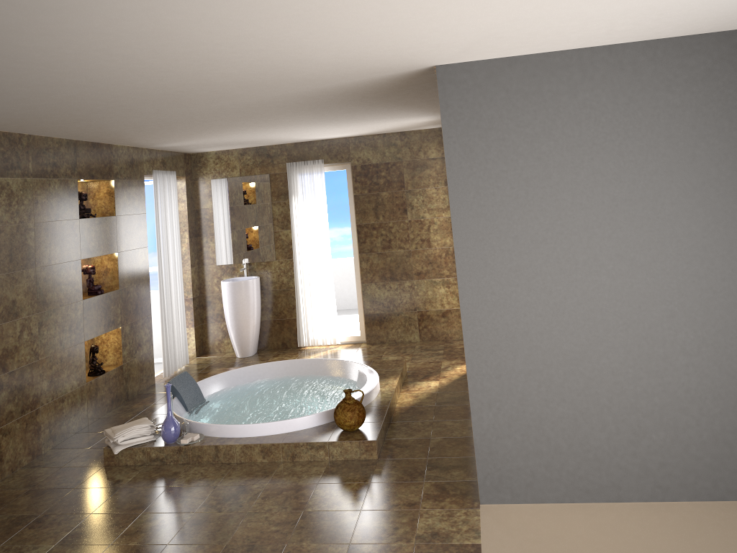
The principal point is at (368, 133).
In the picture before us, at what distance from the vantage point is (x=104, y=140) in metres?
5.84

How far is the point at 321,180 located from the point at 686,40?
193 inches

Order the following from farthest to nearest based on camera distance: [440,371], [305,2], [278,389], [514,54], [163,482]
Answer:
[440,371] > [278,389] > [163,482] > [514,54] > [305,2]

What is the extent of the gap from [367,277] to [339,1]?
221 inches

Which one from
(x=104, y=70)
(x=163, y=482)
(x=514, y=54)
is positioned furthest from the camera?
(x=163, y=482)

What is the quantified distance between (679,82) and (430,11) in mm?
1756

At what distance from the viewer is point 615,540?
119 inches

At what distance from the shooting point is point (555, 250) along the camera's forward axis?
139 inches

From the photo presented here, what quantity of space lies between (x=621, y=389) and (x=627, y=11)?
204 cm

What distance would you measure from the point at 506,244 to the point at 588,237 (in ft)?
1.49

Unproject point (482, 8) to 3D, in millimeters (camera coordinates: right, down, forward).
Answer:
(478, -524, 2606)

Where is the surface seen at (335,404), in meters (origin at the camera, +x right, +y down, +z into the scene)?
(-0.27, 2.24, 5.14)

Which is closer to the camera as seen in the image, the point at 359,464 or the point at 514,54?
the point at 514,54

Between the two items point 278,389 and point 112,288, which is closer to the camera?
point 278,389

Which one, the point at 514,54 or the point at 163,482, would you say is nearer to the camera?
the point at 514,54

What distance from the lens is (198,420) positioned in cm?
502

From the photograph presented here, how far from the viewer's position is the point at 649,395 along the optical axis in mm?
3383

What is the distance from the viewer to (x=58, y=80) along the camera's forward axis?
10.6 ft

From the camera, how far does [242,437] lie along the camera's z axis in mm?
4465

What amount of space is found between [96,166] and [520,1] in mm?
4727

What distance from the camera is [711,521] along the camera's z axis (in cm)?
311

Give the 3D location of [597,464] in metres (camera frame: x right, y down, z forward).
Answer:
(1.25, 1.81, 3.40)

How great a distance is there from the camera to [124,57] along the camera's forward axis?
288 centimetres
